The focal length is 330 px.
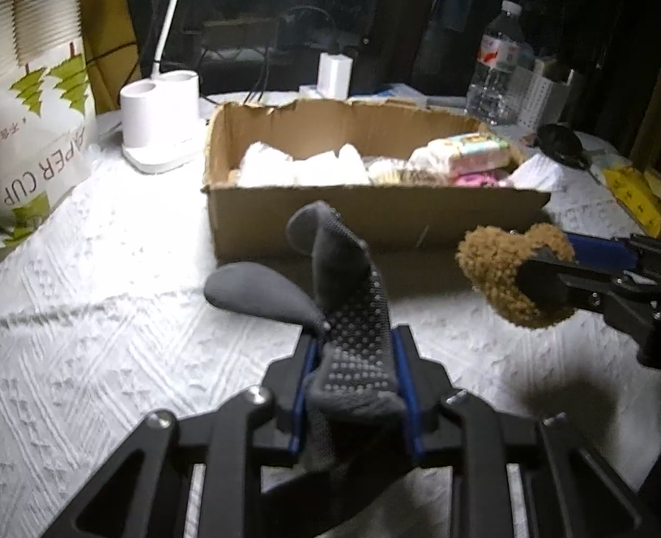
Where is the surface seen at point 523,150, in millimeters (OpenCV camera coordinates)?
(300, -184, 422)

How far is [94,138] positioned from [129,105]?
5.5 centimetres

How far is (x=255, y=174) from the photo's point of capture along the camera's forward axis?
0.21 metres

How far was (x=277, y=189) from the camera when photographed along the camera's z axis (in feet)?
0.55

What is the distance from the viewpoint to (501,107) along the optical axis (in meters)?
0.45

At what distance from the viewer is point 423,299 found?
213 mm

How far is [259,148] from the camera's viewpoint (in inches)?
8.82

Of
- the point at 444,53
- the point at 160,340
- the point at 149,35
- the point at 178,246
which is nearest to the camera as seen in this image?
the point at 160,340

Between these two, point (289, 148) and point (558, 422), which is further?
point (289, 148)

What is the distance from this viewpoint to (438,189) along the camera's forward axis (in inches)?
7.43

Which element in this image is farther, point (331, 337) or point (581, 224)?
point (581, 224)

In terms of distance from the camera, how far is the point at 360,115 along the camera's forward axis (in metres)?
0.27

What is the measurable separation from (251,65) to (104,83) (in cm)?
21.8

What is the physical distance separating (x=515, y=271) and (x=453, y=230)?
4.23 inches

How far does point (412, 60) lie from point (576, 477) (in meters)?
0.63

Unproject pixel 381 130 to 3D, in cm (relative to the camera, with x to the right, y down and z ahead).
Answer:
(4.6, -13.0, 28.5)

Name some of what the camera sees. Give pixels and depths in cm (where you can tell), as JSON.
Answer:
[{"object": "grey grip socks", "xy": [340, 293], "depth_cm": 11.5}, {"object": "worktop", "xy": [62, 335]}]

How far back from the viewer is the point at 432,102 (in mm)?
493
